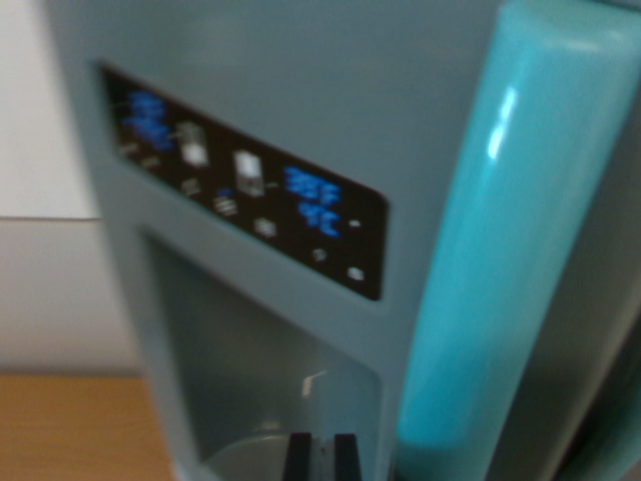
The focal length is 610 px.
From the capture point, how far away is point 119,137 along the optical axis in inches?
7.29

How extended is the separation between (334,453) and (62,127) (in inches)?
16.09

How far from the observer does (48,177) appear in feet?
1.628

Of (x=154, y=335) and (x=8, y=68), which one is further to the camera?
(x=8, y=68)

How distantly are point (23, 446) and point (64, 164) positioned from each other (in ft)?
0.907

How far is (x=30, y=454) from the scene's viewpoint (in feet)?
1.874

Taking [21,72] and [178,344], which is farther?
[21,72]

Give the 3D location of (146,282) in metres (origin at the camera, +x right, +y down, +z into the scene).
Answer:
(-0.065, 0.013, 0.225)

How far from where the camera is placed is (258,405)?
0.296 metres

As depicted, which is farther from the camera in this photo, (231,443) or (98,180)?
(231,443)

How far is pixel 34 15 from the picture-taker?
408 mm

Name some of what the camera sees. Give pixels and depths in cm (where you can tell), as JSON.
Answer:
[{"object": "shiny teal handle", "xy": [492, 261]}, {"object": "dispenser nook", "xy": [250, 372], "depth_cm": 27.8}, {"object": "black panel", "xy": [240, 185]}, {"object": "fridge door", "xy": [300, 89]}]

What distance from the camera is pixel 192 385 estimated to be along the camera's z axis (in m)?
0.270

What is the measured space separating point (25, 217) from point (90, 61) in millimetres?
399

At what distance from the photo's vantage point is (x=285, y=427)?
0.313 m

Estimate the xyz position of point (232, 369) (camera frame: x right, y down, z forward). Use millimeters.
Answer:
(-41, 54, 272)

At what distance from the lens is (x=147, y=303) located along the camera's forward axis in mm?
234

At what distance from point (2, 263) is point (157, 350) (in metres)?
0.376
